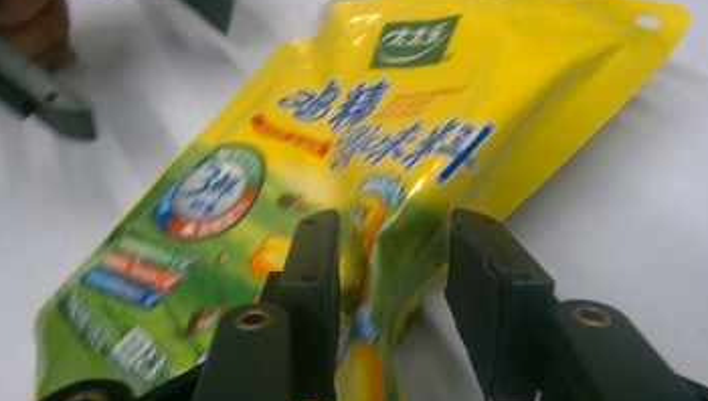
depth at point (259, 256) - 11.2 centimetres
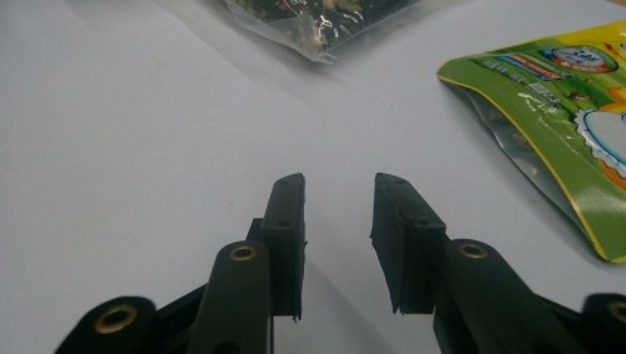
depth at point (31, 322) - 12.4 centimetres
